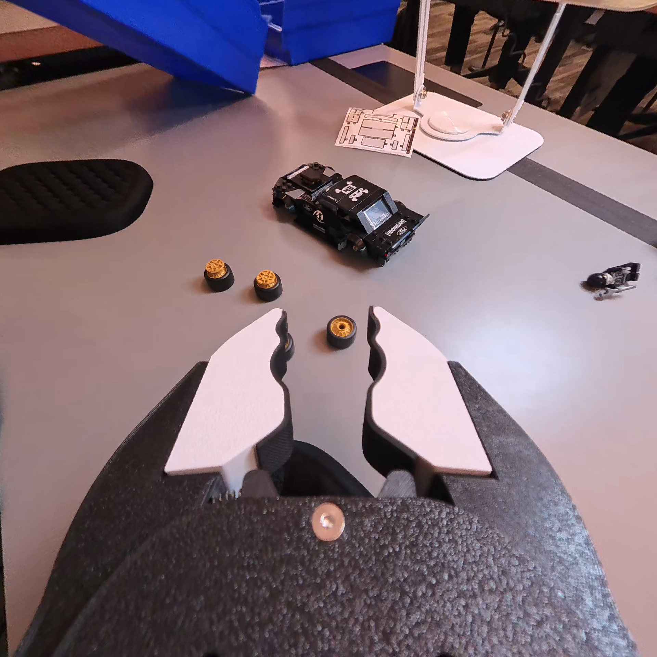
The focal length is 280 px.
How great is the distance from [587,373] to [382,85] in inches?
21.99

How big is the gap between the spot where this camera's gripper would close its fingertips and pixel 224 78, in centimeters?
47.4

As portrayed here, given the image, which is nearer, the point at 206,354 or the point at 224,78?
the point at 206,354

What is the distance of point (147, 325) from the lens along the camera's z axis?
233 mm

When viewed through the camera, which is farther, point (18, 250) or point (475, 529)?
point (18, 250)

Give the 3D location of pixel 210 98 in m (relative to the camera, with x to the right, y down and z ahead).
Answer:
(-0.201, -0.392, 0.469)

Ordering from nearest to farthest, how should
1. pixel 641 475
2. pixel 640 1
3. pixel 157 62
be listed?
pixel 641 475 → pixel 640 1 → pixel 157 62

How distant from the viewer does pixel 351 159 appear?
36.7 centimetres

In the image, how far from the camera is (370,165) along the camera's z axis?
36.0 centimetres

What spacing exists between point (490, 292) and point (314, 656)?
272 mm

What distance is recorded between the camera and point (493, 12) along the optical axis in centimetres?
128.2

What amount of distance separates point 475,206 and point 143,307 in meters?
0.36

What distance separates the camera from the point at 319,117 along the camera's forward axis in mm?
431

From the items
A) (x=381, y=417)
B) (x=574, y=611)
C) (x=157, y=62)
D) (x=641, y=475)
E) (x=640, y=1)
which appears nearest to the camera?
(x=574, y=611)

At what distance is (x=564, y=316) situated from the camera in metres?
0.24

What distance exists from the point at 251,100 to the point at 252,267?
0.38 m

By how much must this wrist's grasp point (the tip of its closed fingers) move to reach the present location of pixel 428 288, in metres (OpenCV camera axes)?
(0.092, -0.028, 0.109)

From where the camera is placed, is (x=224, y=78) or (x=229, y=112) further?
(x=229, y=112)

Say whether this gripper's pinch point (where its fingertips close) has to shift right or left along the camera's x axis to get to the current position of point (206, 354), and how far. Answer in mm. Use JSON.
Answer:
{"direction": "left", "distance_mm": 96}

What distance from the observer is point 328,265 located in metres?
0.27

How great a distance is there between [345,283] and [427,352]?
0.553ft

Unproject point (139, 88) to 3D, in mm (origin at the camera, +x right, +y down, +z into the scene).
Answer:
(-335, -427, 490)

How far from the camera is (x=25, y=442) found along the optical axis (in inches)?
7.26

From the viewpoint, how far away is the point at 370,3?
537 mm

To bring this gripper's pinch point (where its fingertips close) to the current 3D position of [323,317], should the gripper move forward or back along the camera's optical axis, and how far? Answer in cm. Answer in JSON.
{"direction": "forward", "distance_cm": 9.3}

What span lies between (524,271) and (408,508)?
0.944 ft

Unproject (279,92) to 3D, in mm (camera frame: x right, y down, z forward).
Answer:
(-86, -412, 482)
